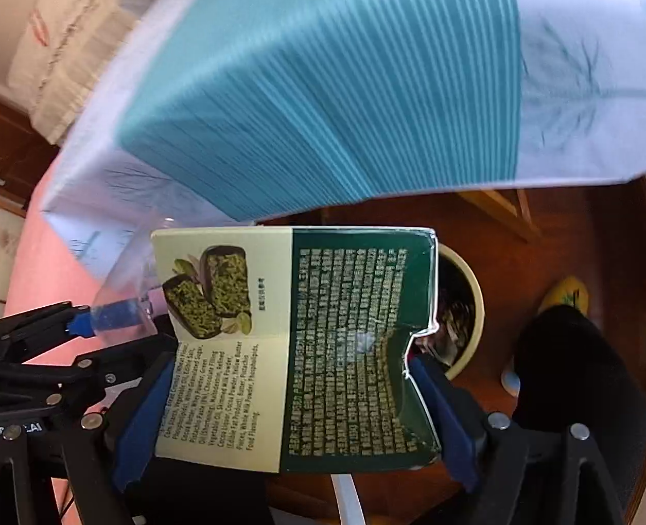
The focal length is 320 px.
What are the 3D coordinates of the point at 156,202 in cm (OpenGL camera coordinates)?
(-13.4, 5.0, -23.0)

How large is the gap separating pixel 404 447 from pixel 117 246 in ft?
1.226

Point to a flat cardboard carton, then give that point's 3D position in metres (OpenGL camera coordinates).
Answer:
[296, 349], at (-0.008, -0.028, -0.099)

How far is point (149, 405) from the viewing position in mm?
71

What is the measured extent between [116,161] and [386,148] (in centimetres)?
17.5

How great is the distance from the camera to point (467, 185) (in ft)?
0.576

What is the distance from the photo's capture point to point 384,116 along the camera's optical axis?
0.133 metres

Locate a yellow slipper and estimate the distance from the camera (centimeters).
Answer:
[569, 292], 47.9 centimeters

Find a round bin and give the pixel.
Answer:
(466,313)

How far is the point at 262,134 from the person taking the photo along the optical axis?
153mm

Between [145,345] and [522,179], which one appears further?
[522,179]

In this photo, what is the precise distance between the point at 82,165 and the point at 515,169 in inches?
11.98

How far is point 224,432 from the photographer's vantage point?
8.1cm

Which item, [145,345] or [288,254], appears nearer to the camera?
[288,254]

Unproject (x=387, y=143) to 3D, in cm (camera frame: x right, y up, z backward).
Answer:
(3.4, 6.1, -15.2)

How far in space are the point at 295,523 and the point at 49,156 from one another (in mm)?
3176

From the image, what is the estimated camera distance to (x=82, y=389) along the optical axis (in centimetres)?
9.3

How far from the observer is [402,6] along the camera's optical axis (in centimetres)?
8.2

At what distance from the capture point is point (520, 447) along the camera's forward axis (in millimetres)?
55

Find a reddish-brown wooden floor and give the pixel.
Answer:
(589,261)
